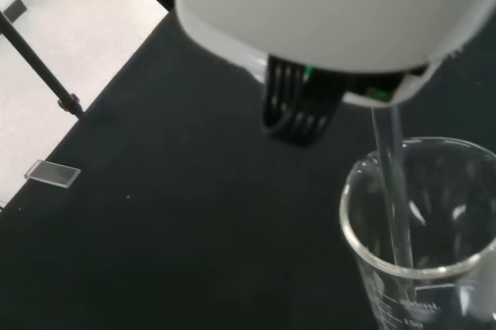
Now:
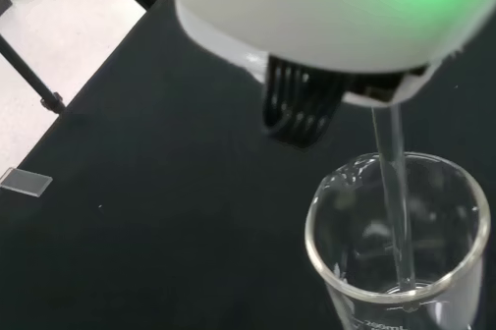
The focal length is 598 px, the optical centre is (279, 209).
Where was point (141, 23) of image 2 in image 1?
[165, 21]
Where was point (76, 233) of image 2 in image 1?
[104, 222]
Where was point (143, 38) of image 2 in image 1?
[168, 36]
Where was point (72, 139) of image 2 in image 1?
[98, 133]
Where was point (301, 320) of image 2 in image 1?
[327, 307]
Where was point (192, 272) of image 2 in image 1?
[218, 260]
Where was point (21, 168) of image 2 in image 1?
[49, 160]
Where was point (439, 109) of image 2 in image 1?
[462, 104]
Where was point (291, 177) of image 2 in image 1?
[315, 169]
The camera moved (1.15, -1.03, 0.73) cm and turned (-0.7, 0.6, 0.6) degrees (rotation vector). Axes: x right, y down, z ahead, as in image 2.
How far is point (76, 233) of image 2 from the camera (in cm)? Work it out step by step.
Match in image 1: (104, 222)
Lens distortion: small
Without the rotation = (104, 222) rotated by (0.7, -0.6, -0.6) degrees = (97, 217)
Shift in x = 97 - 76 = 21 px
Pixels from centre = 97 - 279 = -182 px
Depth = (focal length * move right - pixels from centre * move ahead) / shift = (598 * 1.15 - (-182) * 0.73) / 21 = (687.7 - (-132.86)) / 21 = 820.56 / 21 = 39.1 cm
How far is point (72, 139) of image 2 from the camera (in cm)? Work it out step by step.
Match in image 1: (98, 133)
Lens distortion: small
Without the rotation = (98, 133) rotated by (0.7, -0.6, -0.6) degrees = (90, 127)
Shift in x = 90 - 72 = 18 px
Pixels from centre = 90 - 279 = -189 px
Depth = (focal length * move right - pixels from centre * move ahead) / shift = (598 * 1.15 - (-189) * 0.73) / 18 = (687.7 - (-137.97)) / 18 = 825.67 / 18 = 45.9 cm
